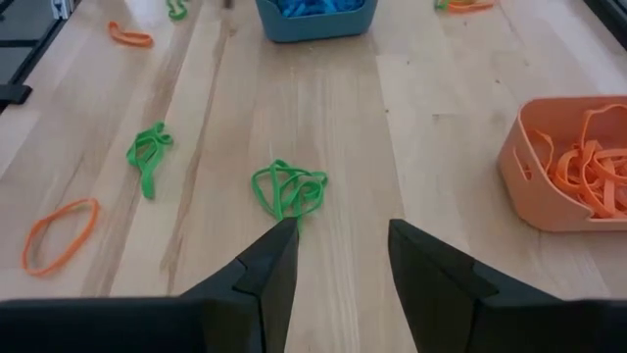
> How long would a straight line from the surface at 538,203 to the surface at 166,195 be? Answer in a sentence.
The distance from the surface at 538,203 to the surface at 166,195 is 304 mm.
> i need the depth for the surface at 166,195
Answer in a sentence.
The surface at 166,195 sits 285 mm from the camera.
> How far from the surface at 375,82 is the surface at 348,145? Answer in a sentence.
The direct distance between the surface at 348,145 and the surface at 375,82 works out to 96 mm.
